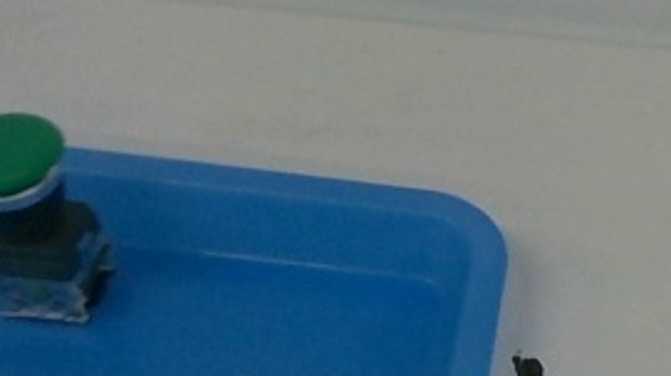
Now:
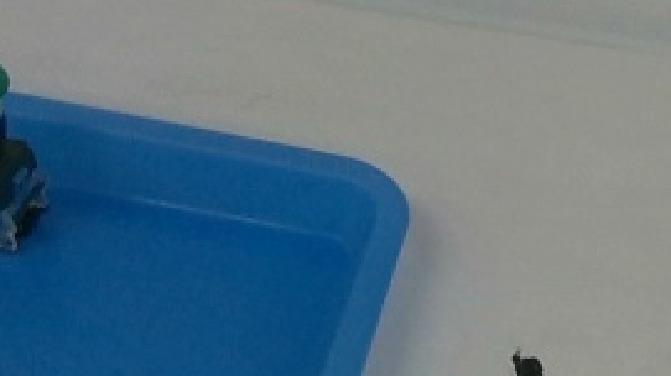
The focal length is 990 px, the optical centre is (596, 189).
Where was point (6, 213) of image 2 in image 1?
[73, 284]
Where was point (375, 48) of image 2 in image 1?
[447, 68]
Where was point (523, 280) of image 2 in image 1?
[636, 320]
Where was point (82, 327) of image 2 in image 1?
out of view
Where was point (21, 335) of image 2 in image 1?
out of view
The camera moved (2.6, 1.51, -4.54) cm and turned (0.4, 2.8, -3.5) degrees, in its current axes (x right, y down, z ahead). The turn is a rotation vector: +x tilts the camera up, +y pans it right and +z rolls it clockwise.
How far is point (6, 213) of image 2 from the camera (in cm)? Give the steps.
Same point in image 1: (73, 284)
Lens distortion: too large to triangulate
Depth ≈ 38.1 cm
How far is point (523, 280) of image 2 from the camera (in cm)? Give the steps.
Same point in image 1: (636, 320)
Lens distortion: small
With the camera's turn undone = (636, 320) rotated by (-0.4, -2.8, 3.5) degrees = (579, 328)
Disparity in x = 579 - 523 = 56 px
Pixels from centre = 579 - 596 = -17 px
Depth = (focal length · move right - pixels from centre · move ahead) / disparity = (990 · 2.6 - (-17) · (-4.54)) / 56 = (2574 - 77.18) / 56 = 2496.82 / 56 = 44.6 cm
